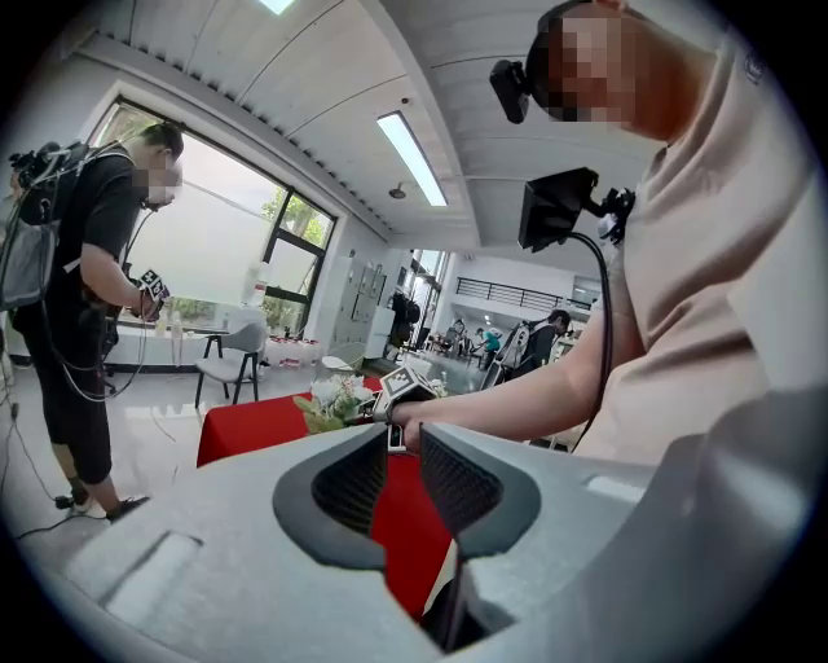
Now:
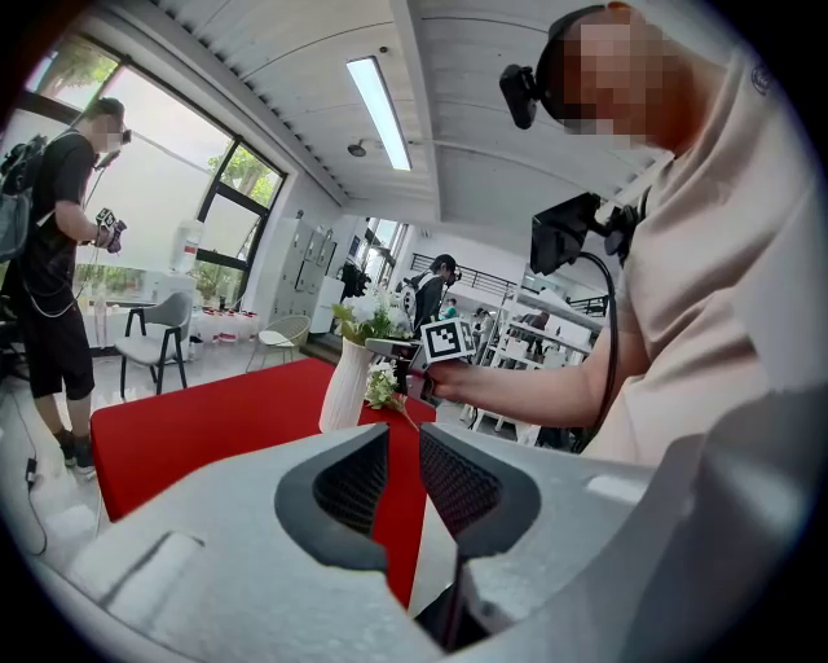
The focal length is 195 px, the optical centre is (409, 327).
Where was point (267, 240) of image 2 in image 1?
[324, 276]
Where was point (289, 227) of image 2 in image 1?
[343, 265]
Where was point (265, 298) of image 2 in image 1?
[326, 328]
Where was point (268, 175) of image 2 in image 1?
[318, 217]
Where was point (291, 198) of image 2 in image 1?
[343, 239]
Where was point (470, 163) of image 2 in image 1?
[500, 190]
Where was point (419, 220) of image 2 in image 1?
[460, 247]
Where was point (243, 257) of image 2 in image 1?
[304, 292]
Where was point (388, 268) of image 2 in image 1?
[435, 294]
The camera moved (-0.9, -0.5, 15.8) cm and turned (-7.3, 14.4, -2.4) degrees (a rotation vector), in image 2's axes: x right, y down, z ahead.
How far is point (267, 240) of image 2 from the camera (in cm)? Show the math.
Match in image 1: (324, 276)
Lens distortion: too large to triangulate
Depth by eye ~ 229.5 cm
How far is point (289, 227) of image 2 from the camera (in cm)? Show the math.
Match in image 1: (343, 265)
Lens distortion: too large to triangulate
Depth by eye ~ 221.2 cm
